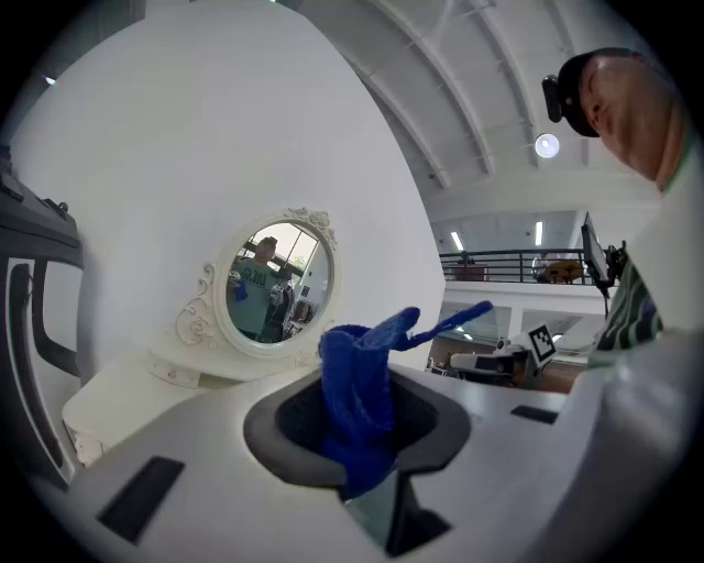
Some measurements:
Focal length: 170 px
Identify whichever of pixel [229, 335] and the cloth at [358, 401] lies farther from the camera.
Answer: pixel [229, 335]
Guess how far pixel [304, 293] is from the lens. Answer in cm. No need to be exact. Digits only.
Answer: 77
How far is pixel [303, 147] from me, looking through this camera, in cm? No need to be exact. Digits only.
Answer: 68
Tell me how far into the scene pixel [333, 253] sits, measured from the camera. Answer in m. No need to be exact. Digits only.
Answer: 0.82
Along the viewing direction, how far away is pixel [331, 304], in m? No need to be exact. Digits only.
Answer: 0.81
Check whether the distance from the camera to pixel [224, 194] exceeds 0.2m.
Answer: yes
